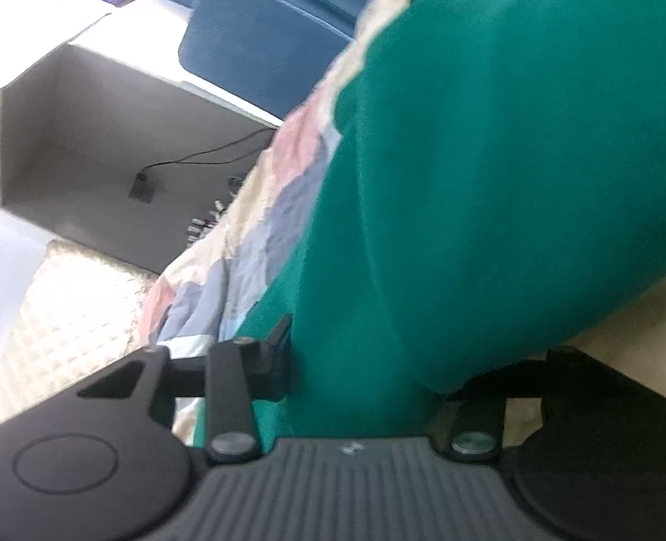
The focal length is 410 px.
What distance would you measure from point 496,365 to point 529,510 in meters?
0.04

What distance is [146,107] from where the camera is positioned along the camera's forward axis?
127.1 centimetres

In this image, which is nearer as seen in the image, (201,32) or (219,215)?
(201,32)

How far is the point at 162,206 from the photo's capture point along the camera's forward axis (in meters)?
1.50

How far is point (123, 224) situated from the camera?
1.35 metres

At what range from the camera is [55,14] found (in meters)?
1.08

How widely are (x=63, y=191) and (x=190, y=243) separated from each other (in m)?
0.52

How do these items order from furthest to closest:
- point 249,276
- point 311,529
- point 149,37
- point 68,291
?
point 149,37
point 68,291
point 249,276
point 311,529

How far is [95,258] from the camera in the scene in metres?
1.19

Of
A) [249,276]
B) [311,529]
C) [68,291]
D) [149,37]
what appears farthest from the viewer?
[149,37]

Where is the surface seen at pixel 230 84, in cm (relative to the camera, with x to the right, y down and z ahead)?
(-34.8, -61.0, 125.9)

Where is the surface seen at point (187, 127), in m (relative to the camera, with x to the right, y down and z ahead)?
(-0.519, -0.492, 1.346)

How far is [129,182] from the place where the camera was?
146.7 centimetres

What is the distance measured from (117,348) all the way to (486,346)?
3.851 ft

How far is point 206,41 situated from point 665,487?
141.7 centimetres

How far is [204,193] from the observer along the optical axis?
1.53 meters

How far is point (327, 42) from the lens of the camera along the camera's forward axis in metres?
1.14

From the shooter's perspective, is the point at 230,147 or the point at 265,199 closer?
the point at 265,199

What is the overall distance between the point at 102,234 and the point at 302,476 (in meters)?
1.46

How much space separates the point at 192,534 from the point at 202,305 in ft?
2.50

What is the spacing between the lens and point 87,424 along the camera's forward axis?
0.194 feet

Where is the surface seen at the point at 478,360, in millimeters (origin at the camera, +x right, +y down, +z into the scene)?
(30, 20, 83)

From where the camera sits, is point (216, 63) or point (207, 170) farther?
point (207, 170)
